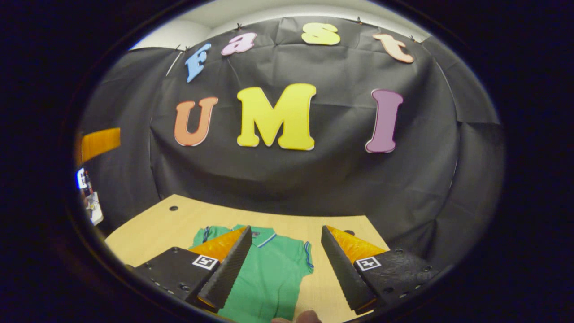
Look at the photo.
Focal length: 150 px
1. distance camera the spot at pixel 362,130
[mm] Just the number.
506
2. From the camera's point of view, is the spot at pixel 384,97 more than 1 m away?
no
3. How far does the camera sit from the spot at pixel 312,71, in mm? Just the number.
505
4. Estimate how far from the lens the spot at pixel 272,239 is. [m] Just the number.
0.454
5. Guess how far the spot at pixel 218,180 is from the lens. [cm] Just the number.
66.7
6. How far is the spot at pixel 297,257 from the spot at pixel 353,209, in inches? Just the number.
15.4
